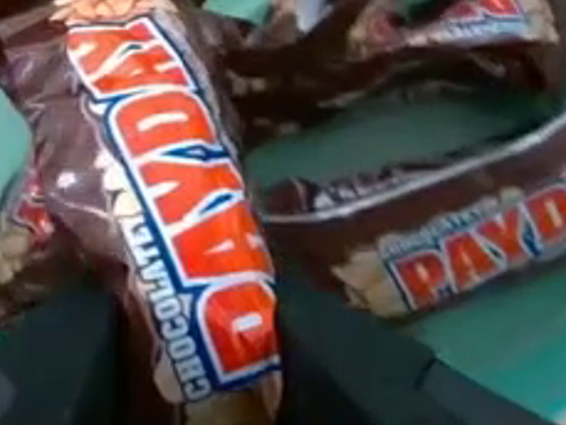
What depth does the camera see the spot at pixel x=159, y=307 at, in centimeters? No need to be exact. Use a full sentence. In camera coordinates, the spot at pixel x=159, y=307 has a depth of 9 centimeters.
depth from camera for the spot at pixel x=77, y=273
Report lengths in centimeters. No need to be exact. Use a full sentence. Relative to the camera, the spot at pixel x=77, y=273 sits at a depth of 10 centimeters.
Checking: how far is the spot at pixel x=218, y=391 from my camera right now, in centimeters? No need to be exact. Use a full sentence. The depth of the spot at pixel x=218, y=391 is 9 centimeters.
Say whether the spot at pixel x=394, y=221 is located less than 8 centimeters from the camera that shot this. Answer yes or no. No
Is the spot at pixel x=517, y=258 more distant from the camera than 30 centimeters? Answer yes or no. No
